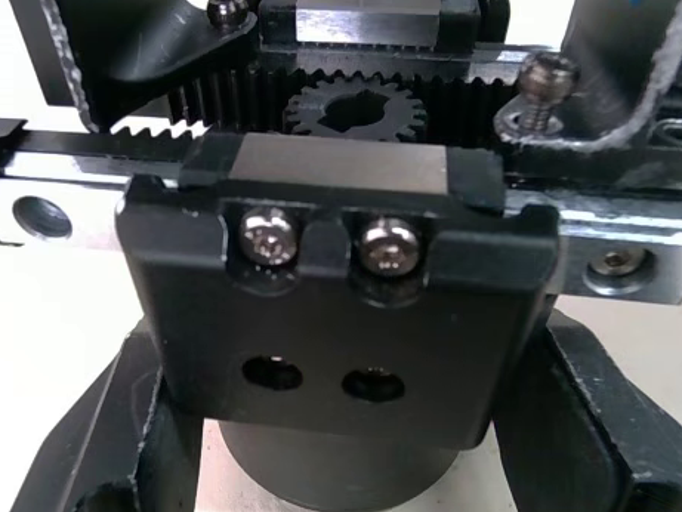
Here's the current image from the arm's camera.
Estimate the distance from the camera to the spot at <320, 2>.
74mm
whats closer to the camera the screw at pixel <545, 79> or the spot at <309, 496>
The screw at pixel <545, 79>
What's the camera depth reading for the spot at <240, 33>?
71mm
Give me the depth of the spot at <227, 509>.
98mm
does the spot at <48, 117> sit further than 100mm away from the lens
No
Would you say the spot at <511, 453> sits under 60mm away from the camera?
No
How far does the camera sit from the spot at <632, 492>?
58mm
